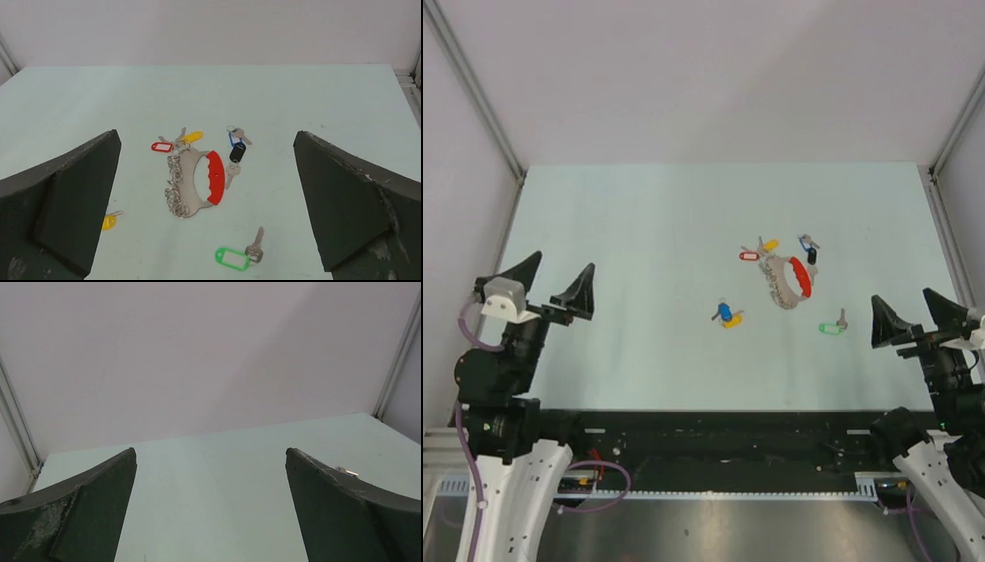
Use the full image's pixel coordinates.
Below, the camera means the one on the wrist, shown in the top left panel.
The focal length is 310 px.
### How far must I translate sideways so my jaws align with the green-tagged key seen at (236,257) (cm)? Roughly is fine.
Right by 4 cm

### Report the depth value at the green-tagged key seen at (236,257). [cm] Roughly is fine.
42 cm

